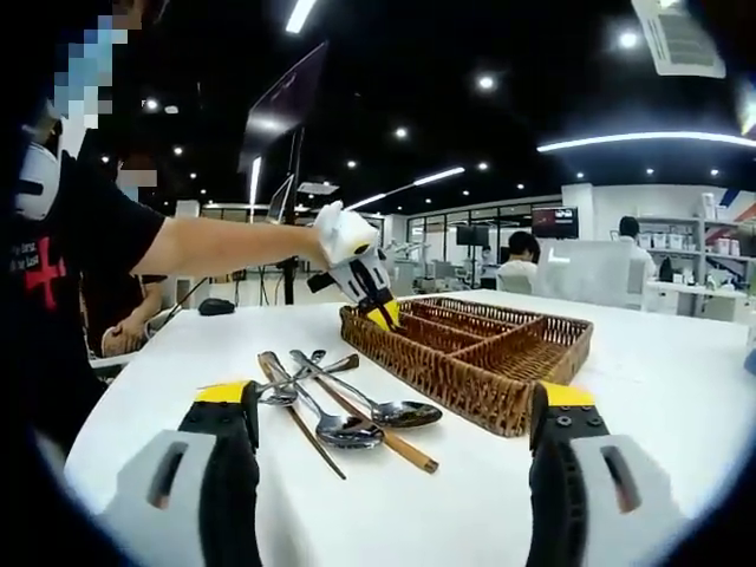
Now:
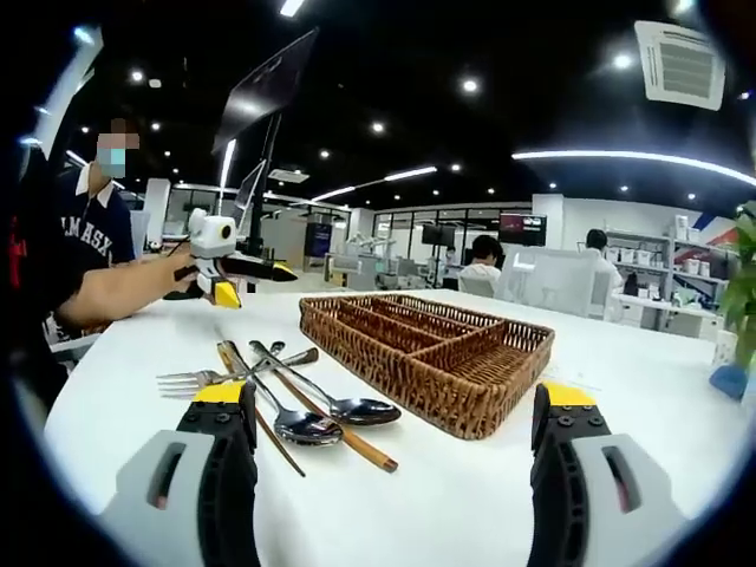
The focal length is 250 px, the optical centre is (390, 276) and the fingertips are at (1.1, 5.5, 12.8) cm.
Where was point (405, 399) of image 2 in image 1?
[447, 399]
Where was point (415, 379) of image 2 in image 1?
[455, 379]
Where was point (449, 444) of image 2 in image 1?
[490, 442]
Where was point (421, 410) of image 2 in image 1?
[462, 409]
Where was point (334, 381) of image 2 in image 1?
[376, 385]
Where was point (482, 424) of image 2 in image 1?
[522, 421]
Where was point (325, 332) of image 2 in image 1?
[366, 338]
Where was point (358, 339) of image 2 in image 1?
[399, 343]
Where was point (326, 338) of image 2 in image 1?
[368, 344]
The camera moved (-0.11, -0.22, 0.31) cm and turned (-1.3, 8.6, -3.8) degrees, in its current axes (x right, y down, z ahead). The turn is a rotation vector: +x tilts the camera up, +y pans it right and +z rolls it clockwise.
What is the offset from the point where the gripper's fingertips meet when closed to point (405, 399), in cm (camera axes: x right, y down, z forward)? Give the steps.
In image 1: (447, 399)
Lens distortion: small
Without the rotation = (447, 399) rotated by (1.3, -8.6, 3.8) degrees = (400, 392)
Disparity in y = 392 - 399 = -7 px, too small to triangulate
Depth by eye ≈ 21.5 cm
Right of the camera ≈ 1.4 cm
Down from the camera ≈ 11.7 cm
From the fingertips = (right, down, depth) - fingertips = (1.4, 11.7, 21.5) - (1.1, 5.5, 12.8) = (0.3, 6.2, 8.7) cm
Between the fingers? no
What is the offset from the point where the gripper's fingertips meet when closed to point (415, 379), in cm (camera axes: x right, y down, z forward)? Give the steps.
In image 1: (455, 379)
Lens distortion: small
Without the rotation = (455, 379) rotated by (1.3, -8.6, 3.8) degrees = (409, 373)
Disparity in x = 409 - 415 = -6 px, too small to triangulate
Depth by eye ≈ 20.8 cm
Right of the camera ≈ 2.2 cm
Down from the camera ≈ 9.2 cm
From the fingertips = (right, down, depth) - fingertips = (2.2, 9.2, 20.8) - (1.1, 5.5, 12.8) = (1.1, 3.7, 8.0) cm
Between the fingers? no
